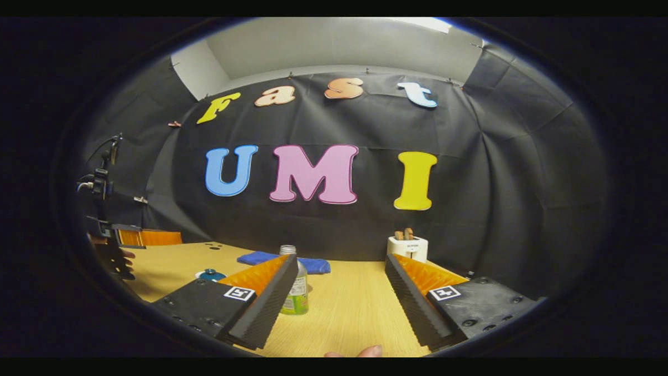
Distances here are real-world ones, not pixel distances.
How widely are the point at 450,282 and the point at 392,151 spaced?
672mm

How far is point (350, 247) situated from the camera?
0.65 m

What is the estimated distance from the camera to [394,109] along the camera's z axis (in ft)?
2.26

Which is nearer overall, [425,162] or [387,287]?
[387,287]

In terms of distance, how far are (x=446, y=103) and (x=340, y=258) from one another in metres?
1.09

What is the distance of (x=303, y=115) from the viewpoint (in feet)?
2.37

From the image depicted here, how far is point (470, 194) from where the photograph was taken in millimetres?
598

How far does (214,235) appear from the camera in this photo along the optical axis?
27.40 inches

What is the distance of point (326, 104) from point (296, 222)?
2.099 feet

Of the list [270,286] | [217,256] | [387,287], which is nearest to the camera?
[270,286]

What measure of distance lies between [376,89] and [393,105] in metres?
0.15

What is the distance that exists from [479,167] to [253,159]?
3.723 ft

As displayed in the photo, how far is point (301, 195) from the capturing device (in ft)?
2.23

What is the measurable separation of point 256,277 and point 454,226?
0.80 meters

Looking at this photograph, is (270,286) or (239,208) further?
(239,208)

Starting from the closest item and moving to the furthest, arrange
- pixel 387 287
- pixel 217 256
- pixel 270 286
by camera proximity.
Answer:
pixel 270 286 → pixel 387 287 → pixel 217 256

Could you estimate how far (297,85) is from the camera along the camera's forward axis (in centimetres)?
75.7

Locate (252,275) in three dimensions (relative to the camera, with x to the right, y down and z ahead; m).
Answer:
(-0.060, 0.069, 0.094)

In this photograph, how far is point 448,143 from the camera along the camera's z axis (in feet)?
2.10

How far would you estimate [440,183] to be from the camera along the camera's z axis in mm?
628

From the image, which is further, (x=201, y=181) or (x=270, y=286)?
(x=201, y=181)

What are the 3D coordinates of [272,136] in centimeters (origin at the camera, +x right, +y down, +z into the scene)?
(-29.5, -28.3, 72.8)

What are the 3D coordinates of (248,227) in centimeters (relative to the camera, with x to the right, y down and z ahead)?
(-40.4, 19.8, 69.1)
